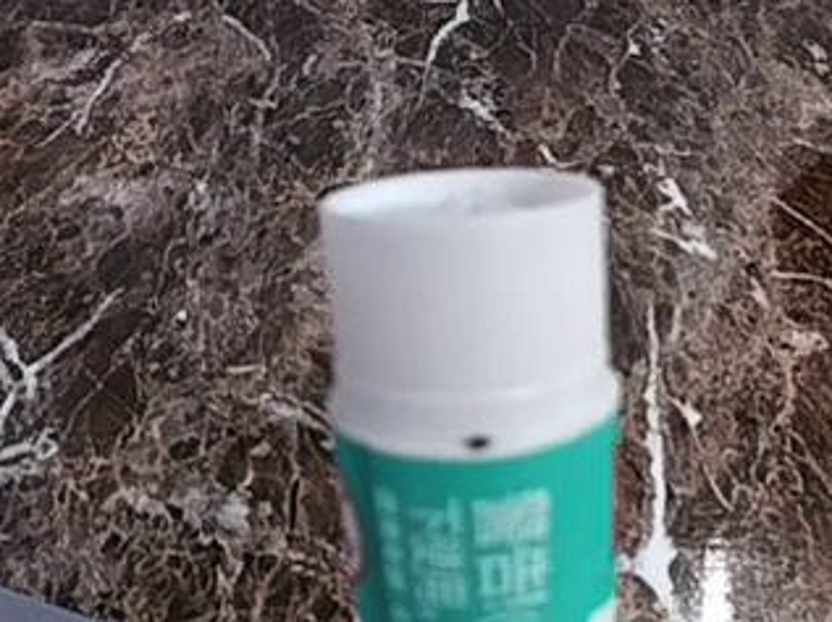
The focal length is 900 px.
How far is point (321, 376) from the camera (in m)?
0.30
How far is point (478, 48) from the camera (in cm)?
39.9
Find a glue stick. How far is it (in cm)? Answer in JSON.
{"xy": [468, 591], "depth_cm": 5.5}
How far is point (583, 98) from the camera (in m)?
0.39
